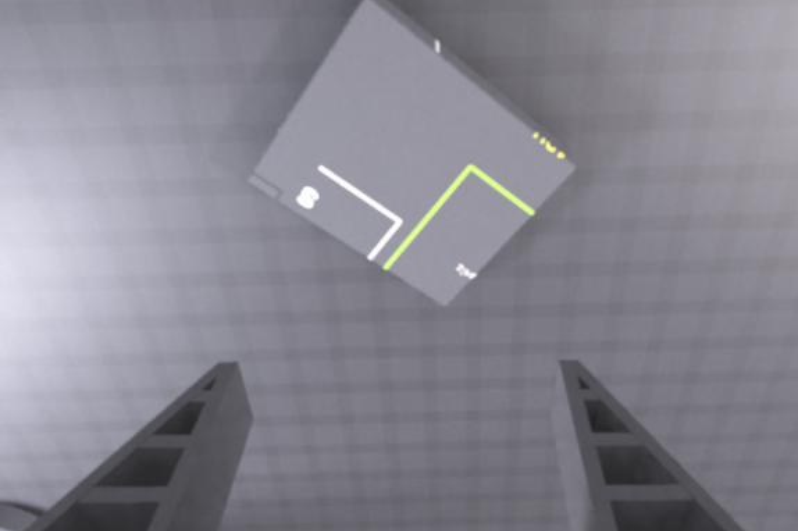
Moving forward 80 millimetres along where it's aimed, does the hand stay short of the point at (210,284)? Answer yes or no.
Yes
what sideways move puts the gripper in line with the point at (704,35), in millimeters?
Right 123 millimetres
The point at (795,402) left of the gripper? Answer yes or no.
No
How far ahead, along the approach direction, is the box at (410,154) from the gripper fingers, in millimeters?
169 millimetres
